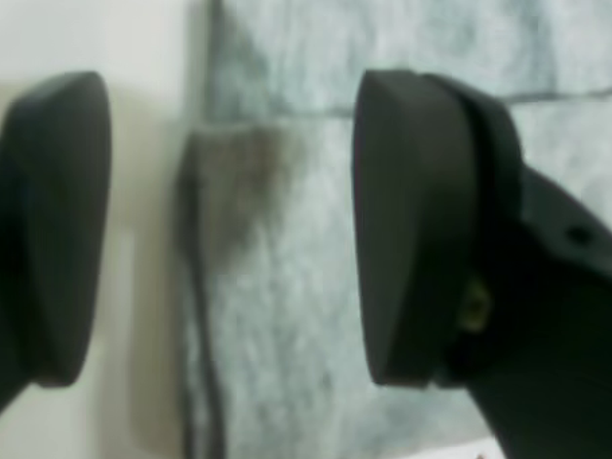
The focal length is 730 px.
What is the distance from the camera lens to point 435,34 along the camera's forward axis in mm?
146

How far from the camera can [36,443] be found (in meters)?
0.125

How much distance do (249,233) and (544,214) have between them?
6.1 cm

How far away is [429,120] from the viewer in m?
0.089

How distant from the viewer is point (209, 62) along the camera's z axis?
0.129 meters

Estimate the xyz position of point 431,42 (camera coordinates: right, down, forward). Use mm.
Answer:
(25, -38, 145)

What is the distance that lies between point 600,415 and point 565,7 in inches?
4.24

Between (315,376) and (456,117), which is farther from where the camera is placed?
(315,376)

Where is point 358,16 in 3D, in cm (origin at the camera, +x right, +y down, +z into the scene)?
(1.0, -4.1, 13.8)

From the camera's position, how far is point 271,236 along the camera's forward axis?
136 millimetres

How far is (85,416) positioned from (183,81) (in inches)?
2.40

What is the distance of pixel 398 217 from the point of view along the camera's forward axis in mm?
93

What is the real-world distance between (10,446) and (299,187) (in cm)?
6.7

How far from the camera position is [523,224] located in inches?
3.32

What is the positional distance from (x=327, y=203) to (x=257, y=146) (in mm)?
18

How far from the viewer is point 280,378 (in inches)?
5.50

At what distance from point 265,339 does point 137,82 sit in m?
0.052

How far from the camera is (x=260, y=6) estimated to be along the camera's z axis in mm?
130

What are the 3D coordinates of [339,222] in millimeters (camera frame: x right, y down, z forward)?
(6, -2, 141)

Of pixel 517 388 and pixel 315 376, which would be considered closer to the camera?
pixel 517 388
